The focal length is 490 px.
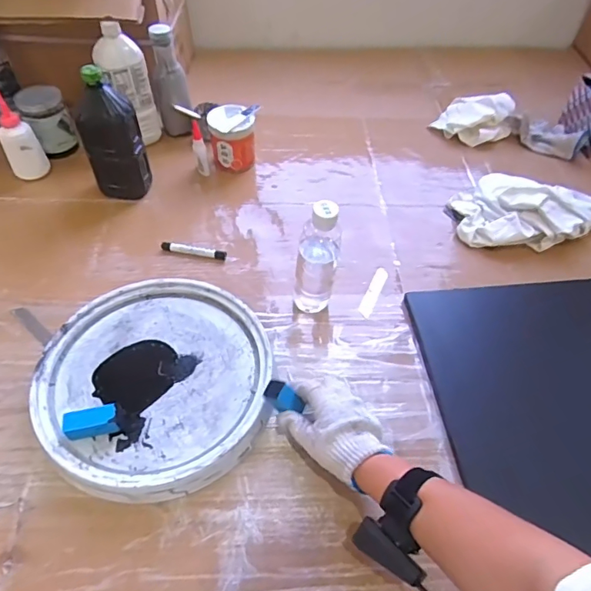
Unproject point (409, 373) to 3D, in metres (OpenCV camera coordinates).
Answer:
(0.159, 0.109, 0.679)

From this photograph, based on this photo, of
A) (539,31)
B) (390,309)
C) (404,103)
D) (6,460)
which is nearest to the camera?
(6,460)

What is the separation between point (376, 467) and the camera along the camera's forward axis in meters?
0.493

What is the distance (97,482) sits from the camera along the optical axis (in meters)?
0.530

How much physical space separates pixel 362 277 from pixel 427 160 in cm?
40.1

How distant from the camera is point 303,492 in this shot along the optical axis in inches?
22.27

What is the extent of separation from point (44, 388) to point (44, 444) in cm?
8.1

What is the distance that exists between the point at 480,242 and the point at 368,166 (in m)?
0.277

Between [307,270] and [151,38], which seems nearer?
[307,270]

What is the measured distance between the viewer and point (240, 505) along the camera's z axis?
21.71 inches

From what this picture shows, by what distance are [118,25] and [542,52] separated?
114.3cm

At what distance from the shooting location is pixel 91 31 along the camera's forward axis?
0.855m

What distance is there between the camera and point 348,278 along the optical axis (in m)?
0.780

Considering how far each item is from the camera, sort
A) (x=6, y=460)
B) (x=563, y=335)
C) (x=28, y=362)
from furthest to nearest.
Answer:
(x=563, y=335) → (x=28, y=362) → (x=6, y=460)

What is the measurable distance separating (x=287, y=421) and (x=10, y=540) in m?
0.326

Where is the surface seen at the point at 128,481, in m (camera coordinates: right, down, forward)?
(-0.183, 0.204, 0.534)

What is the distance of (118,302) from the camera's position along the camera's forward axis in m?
0.702

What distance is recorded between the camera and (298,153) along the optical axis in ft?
3.321

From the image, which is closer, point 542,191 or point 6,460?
point 6,460

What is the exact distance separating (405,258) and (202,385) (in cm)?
41.2

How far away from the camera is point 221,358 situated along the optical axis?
652 mm

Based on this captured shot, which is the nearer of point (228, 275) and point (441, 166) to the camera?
point (228, 275)

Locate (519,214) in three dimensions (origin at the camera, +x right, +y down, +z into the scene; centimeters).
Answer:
(38.4, -13.9, 83.5)
